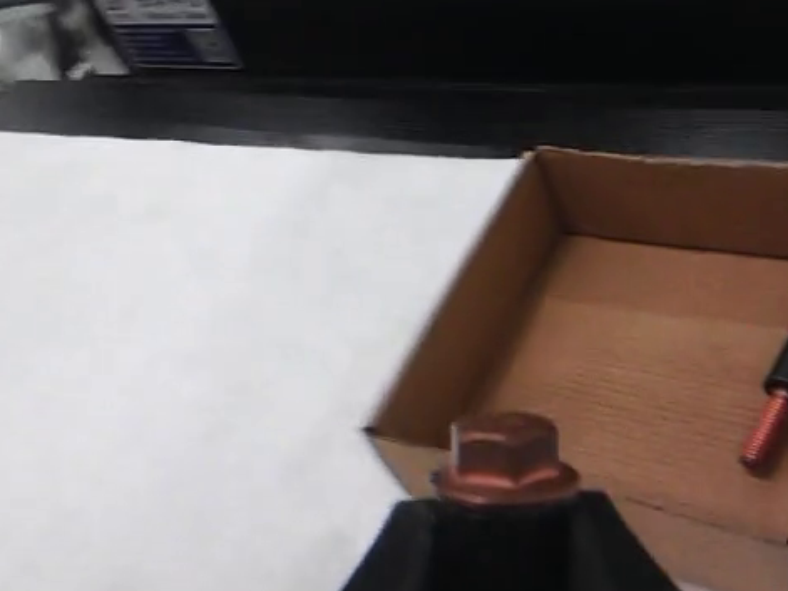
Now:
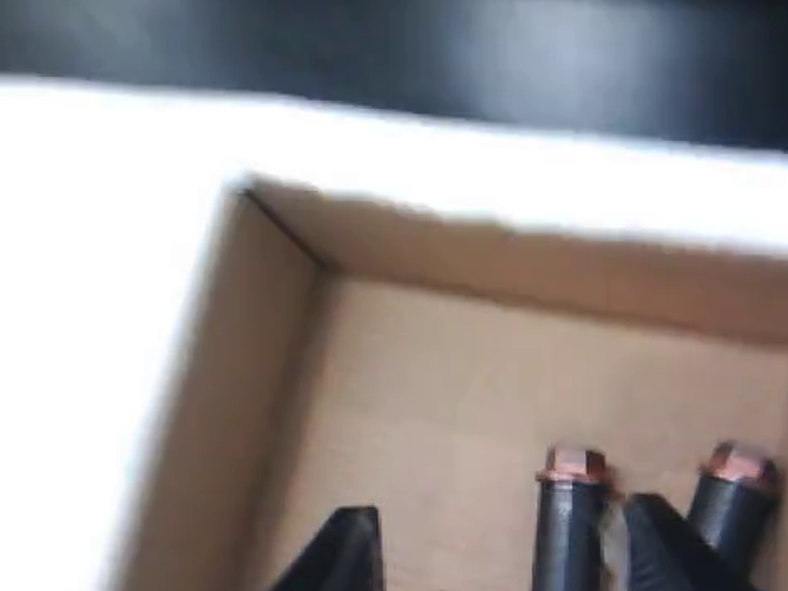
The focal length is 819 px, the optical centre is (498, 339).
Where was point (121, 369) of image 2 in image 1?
[357, 252]
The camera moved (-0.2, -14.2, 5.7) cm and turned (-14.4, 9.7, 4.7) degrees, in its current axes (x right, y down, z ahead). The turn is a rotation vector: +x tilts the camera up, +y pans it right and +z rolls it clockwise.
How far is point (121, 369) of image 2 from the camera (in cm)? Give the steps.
Same point in image 1: (357, 252)
Lens distortion: small
Without the rotation = (357, 252) rotated by (14.4, -9.7, -4.7) degrees = (178, 43)
Parallax in y = 43 − 369 = -326 px
Pixels from centre = 43 − 339 = -296 px
Depth = (focal length × move down − pixels from centre × move ahead) / parallax = (819 × (-14.2) − (-296) × 5.7) / (-326) = (-11629.8 − (-1687.2)) / (-326) = -9942.6 / (-326) = 30.5 cm
